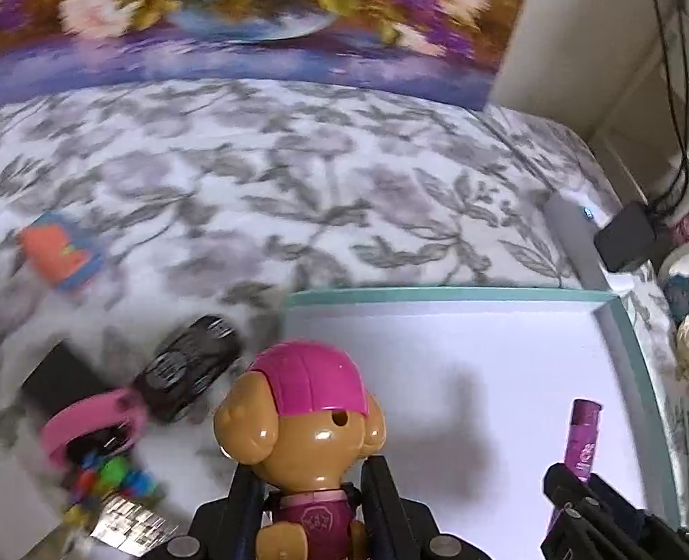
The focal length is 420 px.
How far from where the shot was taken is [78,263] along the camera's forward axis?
238mm

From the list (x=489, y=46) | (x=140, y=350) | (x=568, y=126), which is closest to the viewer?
(x=140, y=350)

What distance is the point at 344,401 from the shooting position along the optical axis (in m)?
0.098

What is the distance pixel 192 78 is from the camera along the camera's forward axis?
1.324 ft

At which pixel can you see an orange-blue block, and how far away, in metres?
(61, 250), 0.239 metres

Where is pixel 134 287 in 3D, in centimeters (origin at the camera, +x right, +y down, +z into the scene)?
(-14.0, 0.1, 25.5)

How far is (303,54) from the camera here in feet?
1.333

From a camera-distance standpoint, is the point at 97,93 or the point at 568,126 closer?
the point at 97,93

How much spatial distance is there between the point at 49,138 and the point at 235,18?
0.219 m

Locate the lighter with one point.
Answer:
(582, 441)

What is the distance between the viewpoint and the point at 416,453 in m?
0.232

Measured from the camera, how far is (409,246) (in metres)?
0.323

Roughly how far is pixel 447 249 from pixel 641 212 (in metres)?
0.180

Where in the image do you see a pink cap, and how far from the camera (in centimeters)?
[316, 378], 9.9 centimeters

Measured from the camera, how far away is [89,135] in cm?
33.2

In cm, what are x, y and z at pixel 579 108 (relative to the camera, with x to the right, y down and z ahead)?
(36.5, -28.4, 54.4)

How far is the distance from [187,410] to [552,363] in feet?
0.866

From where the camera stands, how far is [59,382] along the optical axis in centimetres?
18.2

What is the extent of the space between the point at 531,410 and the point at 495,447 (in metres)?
0.044

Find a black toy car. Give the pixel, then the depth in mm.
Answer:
(189,362), 210 mm
